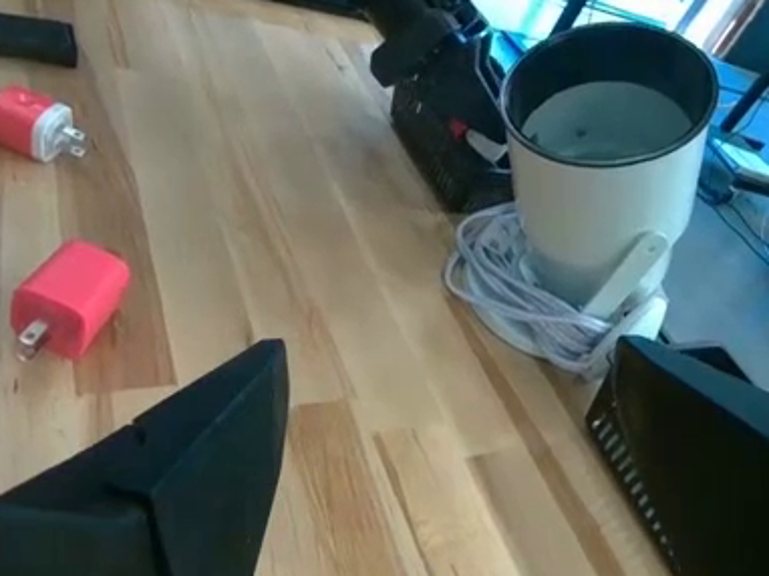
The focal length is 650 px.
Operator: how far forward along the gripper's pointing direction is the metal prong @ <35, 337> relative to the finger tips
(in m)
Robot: 0.143 metres
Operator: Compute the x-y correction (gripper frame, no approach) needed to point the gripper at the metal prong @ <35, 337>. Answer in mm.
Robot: left: 164 millimetres, then down: 73 millimetres
